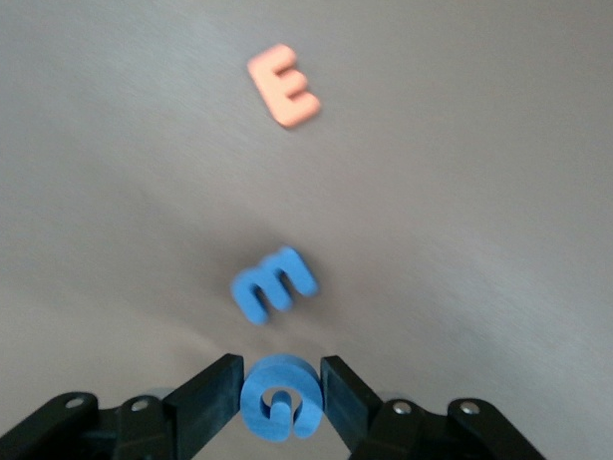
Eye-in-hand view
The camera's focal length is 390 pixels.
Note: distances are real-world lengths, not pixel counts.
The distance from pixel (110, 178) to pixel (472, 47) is 7.2 in.
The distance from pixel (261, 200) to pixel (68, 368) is 5.1 in.
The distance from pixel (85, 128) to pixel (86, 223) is 1.8 in.
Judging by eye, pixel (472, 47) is 7.1 in from the camera.
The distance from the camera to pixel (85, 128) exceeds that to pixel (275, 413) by 1.5 in.
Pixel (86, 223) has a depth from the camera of 7.3 in.
